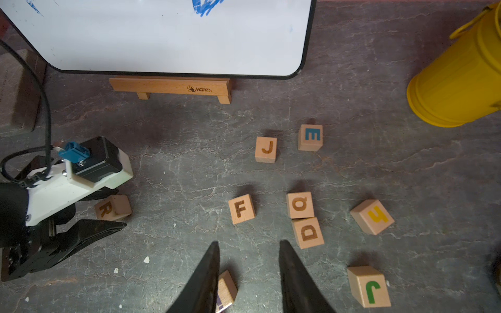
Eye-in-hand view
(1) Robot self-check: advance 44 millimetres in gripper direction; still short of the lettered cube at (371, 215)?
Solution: Yes.
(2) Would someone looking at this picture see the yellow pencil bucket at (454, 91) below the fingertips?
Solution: No.
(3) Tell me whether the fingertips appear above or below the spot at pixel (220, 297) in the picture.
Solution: Above.
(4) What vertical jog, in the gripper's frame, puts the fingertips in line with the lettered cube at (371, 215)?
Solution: Down 71 millimetres.
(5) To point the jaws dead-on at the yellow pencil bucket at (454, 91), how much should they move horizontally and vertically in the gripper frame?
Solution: Right 248 millimetres / up 55 millimetres.
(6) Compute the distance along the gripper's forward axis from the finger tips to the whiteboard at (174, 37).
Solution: 207 millimetres.
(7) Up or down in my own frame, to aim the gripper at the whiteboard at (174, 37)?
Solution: Up.
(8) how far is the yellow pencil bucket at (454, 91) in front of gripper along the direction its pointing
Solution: 158 millimetres.
